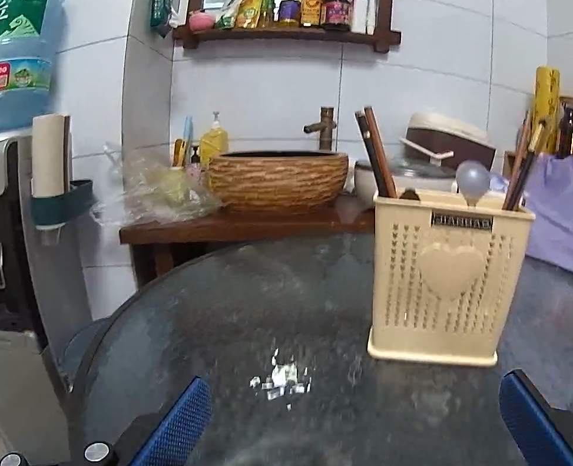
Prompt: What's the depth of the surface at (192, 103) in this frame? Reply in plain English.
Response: That's 119.9 cm.

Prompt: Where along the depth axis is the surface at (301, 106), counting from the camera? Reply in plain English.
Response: That's 121.3 cm.

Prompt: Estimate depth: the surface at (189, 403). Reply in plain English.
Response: It's 9.7 cm away.

